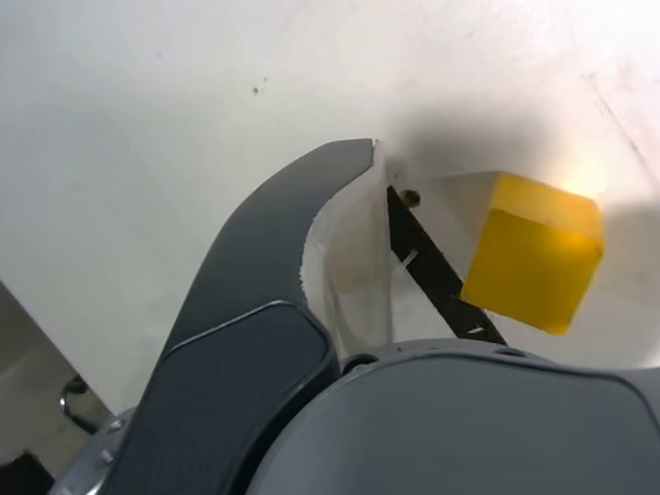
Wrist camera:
- An instruction says 'move ___ from the thin black strip to reach the yellow cube seen at column 541, row 241' in the camera's view. Which word would make it wrong, right or left?
- Left
- If the thin black strip and the yellow cube seen at column 541, row 241 swapped places, which way would the yellow cube seen at column 541, row 241 have to move across the image, right or left?
- Left
